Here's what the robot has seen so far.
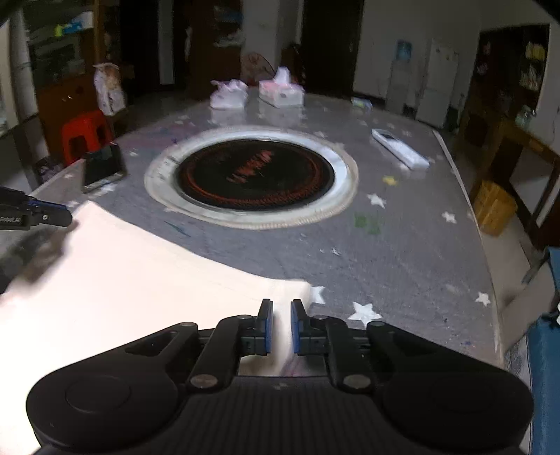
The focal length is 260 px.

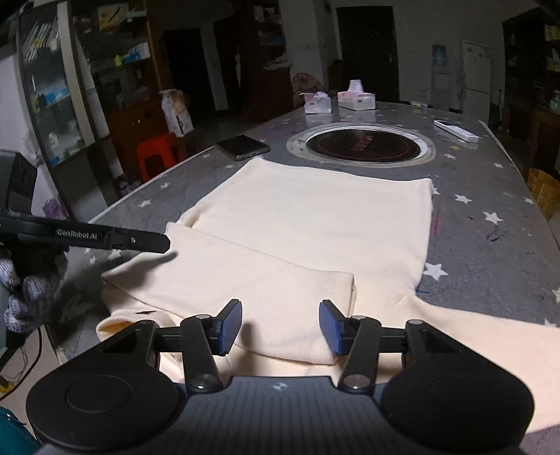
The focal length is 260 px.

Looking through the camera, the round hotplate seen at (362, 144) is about 0.49 metres away.
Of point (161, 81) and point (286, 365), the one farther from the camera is point (161, 81).
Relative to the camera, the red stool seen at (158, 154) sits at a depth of 1.79 metres.
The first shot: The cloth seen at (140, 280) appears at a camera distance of 0.19 metres.
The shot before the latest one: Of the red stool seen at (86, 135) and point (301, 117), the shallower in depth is point (301, 117).
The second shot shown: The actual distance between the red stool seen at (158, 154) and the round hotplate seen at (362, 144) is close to 1.79 metres.
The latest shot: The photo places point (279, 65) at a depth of 3.46 metres.
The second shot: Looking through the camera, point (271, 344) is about 0.16 metres away.
